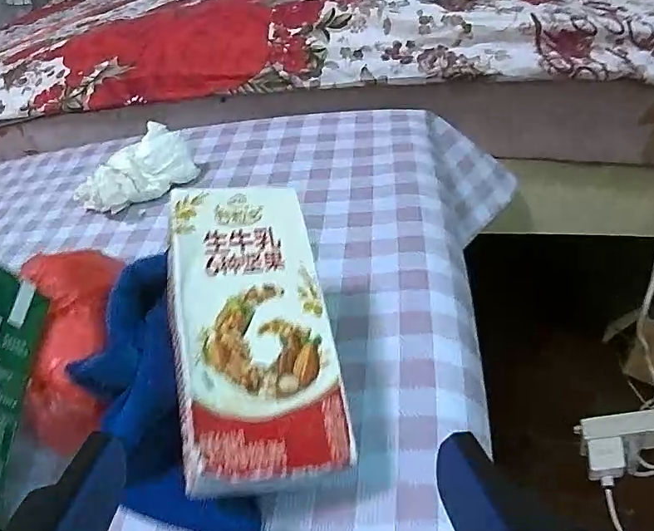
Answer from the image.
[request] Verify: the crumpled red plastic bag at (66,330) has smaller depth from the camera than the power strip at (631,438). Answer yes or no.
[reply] yes
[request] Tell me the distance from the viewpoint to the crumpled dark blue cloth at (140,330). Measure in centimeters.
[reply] 18.9 cm
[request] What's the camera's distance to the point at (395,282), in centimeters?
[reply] 25.2 cm
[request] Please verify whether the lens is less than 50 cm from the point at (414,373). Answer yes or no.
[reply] yes
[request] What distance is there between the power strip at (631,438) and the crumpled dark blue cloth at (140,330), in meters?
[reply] 0.628 m
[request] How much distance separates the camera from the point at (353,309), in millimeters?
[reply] 242 mm
